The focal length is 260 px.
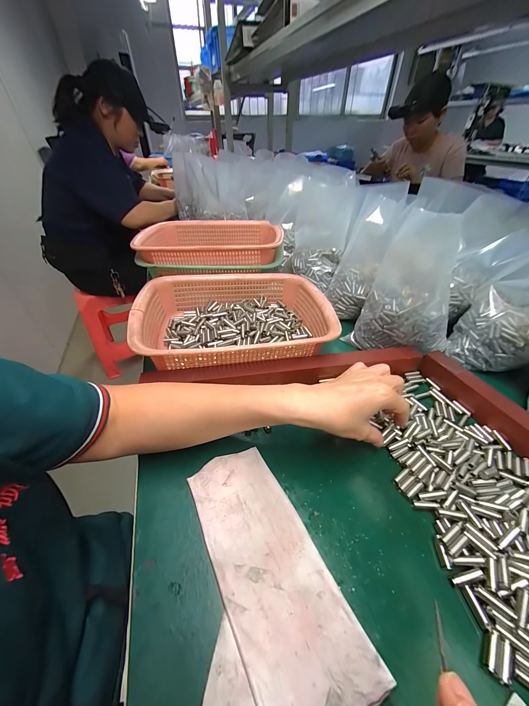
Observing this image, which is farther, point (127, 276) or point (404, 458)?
point (127, 276)

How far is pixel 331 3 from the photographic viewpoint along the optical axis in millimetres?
490

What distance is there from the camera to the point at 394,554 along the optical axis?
23.0cm

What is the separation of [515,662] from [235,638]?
19.5 centimetres

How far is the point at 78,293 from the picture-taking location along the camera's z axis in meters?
1.148

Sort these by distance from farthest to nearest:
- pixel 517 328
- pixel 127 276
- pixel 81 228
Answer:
pixel 127 276, pixel 81 228, pixel 517 328

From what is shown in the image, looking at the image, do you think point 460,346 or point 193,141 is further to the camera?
point 193,141

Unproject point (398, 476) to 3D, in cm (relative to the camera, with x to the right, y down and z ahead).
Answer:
(14.4, 13.2, 27.8)

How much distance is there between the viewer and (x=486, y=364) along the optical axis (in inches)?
15.63

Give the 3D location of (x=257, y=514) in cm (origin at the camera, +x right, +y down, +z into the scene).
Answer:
(-0.7, 15.6, 25.0)

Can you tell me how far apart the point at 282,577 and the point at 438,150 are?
1650 mm

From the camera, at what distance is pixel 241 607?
0.201 m

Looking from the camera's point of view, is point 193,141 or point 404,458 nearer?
point 404,458

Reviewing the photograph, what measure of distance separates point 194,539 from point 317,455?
0.151 metres

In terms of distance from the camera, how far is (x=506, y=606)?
0.199 metres

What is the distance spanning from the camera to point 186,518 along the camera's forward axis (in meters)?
0.249

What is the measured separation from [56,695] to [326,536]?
228 millimetres

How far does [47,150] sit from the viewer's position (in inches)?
62.52

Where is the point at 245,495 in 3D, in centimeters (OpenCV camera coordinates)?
(-1.9, 14.5, 26.3)

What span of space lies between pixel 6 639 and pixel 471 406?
47.8cm

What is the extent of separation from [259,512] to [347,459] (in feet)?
0.381

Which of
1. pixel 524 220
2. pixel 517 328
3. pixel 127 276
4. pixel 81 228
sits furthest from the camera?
pixel 127 276

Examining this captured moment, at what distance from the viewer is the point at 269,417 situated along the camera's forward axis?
247 millimetres
